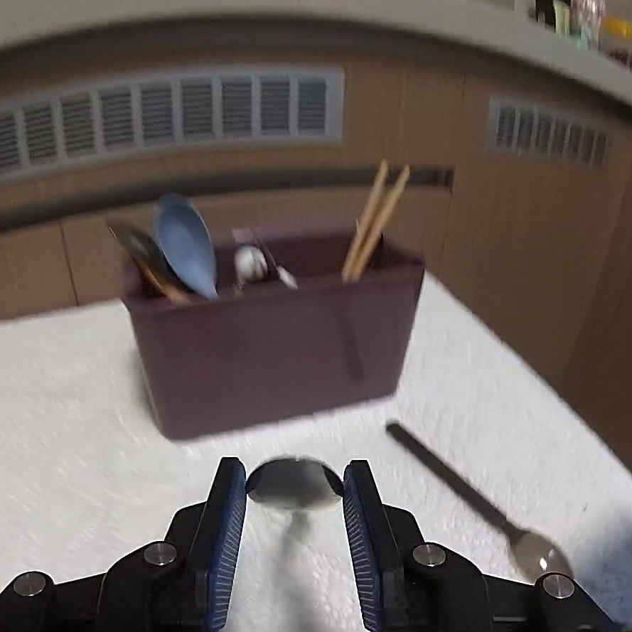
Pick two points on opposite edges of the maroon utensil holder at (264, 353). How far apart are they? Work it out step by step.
Physical size: about 17.6 cm
Edges: (141, 355), (419, 293)
Apparent size = sqrt((419 - 141)^2 + (355 - 293)^2) = 285 px
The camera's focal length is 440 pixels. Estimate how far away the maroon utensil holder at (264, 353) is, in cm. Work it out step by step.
Distance = focal length * physical size / apparent size = 440 * 17.6 / 285 = 27.2 cm
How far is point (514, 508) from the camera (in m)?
0.24
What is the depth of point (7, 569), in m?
0.19
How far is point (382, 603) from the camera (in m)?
0.07
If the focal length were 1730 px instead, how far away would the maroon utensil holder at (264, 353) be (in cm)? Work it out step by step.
Distance = focal length * physical size / apparent size = 1730 * 17.6 / 285 = 106.8 cm
